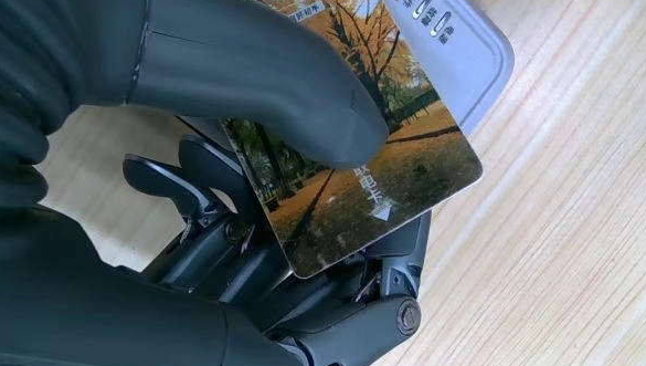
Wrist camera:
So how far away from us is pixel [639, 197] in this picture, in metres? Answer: 0.218 metres
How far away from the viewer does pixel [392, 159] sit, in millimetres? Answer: 129 millimetres
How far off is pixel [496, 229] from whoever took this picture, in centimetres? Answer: 20.8 centimetres
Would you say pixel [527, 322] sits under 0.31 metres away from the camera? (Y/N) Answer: Y
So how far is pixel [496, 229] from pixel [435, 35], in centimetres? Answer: 9.9 centimetres
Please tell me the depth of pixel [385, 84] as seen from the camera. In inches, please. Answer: 5.1 inches
